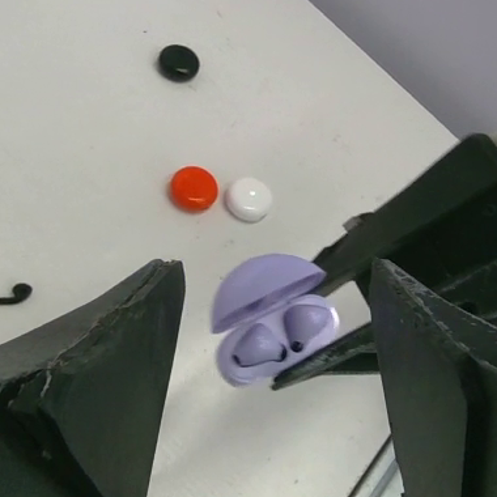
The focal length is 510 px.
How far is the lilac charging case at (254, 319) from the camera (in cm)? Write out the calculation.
Actual size ≈ 4.5 cm
Opposite edges: (213, 332), (324, 298)
Size in pixels = √((324 − 213)² + (332 − 298)²) = 116 px
Distance from the camera = focal length × actual size ÷ size in pixels = 510 × 4.5 ÷ 116 = 19.8 cm
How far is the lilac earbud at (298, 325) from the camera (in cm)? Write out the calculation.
Actual size ≈ 1.7 cm
Opposite edges: (287, 337), (319, 306)
Size in pixels = √((319 − 287)² + (337 − 306)²) = 45 px
Distance from the camera = focal length × actual size ÷ size in pixels = 510 × 1.7 ÷ 45 = 19.3 cm
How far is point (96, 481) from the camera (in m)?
0.084
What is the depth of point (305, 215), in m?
0.571
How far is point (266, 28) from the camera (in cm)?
71.7
